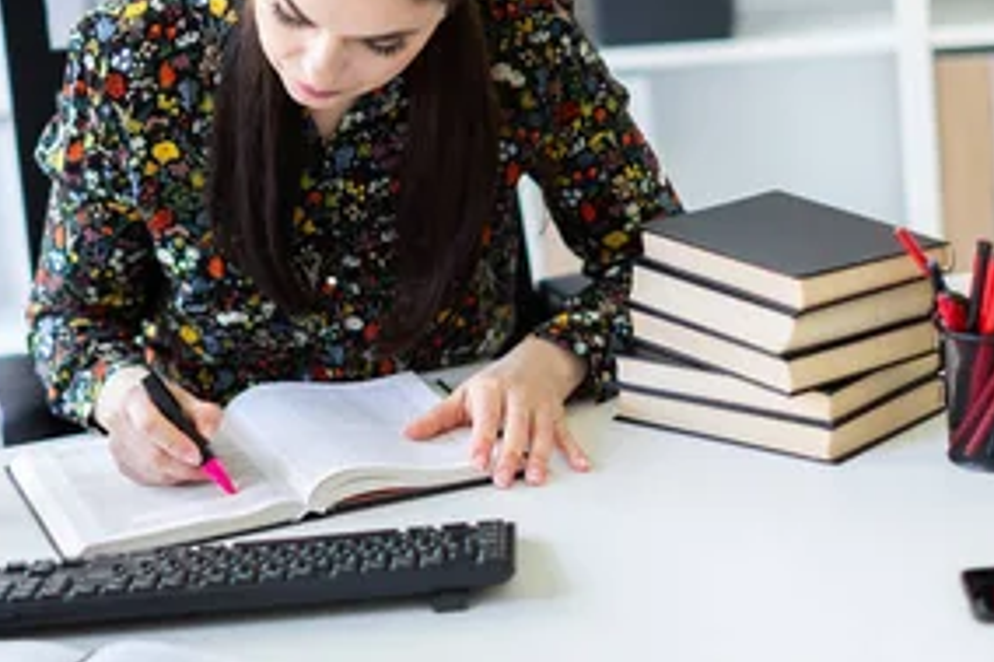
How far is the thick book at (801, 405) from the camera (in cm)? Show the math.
Edges: (617, 375), (934, 373)
Physical size ≈ 21.7 cm
Apparent size = √((934 − 617)² + (375 − 373)²) = 317 px
Focal length ≈ 2570 px
Distance from the camera = focal length × physical size ÷ apparent size = 2570 × 21.7 ÷ 317 = 175.9 cm
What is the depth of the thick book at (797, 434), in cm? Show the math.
Edges: (617, 418), (944, 403)
Physical size ≈ 22.3 cm
Apparent size = √((944 − 617)² + (418 − 403)²) = 327 px
Distance from the camera = focal length × physical size ÷ apparent size = 2570 × 22.3 ÷ 327 = 175.3 cm
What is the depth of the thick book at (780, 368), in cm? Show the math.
Edges: (632, 334), (935, 348)
Physical size ≈ 20.6 cm
Apparent size = √((935 − 632)² + (348 − 334)²) = 303 px
Distance from the camera = focal length × physical size ÷ apparent size = 2570 × 20.6 ÷ 303 = 174.7 cm
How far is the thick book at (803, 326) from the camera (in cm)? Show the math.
Edges: (629, 295), (928, 314)
Physical size ≈ 20.5 cm
Apparent size = √((928 − 629)² + (314 − 295)²) = 300 px
Distance from the camera = focal length × physical size ÷ apparent size = 2570 × 20.5 ÷ 300 = 175.6 cm
